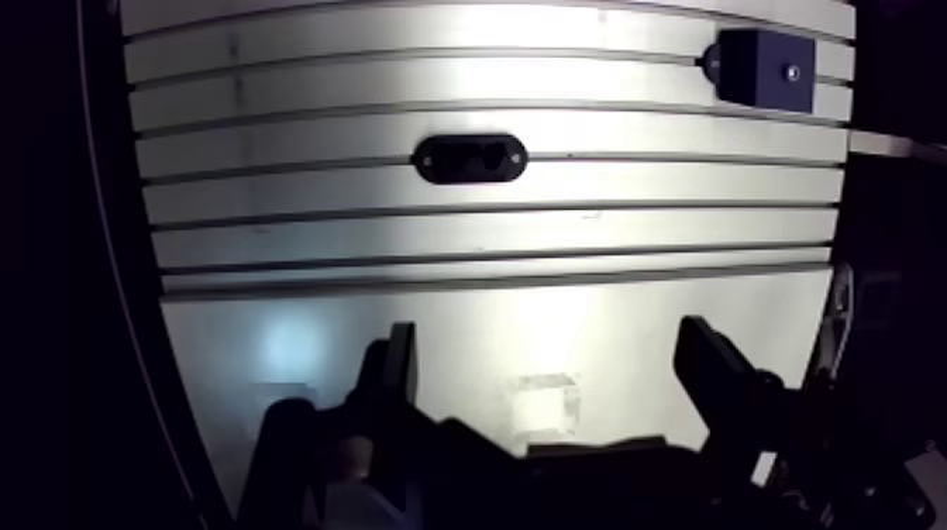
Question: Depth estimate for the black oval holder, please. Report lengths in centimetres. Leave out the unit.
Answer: 47.9

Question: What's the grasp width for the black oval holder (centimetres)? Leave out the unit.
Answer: 4.5

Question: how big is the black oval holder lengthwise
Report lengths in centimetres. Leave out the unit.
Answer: 10.8

